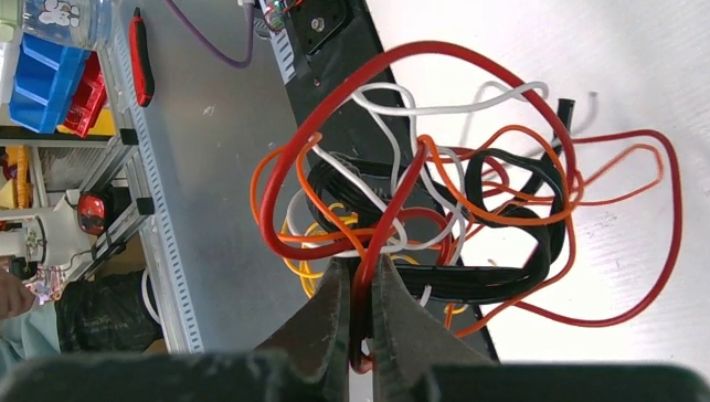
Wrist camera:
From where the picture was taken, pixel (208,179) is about 653 mm away.
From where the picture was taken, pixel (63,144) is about 2603 mm away.
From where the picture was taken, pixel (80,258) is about 938 mm away.
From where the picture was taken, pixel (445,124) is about 388 mm away.
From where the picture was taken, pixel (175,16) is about 687 mm away.
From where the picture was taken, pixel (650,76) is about 285 mm away.
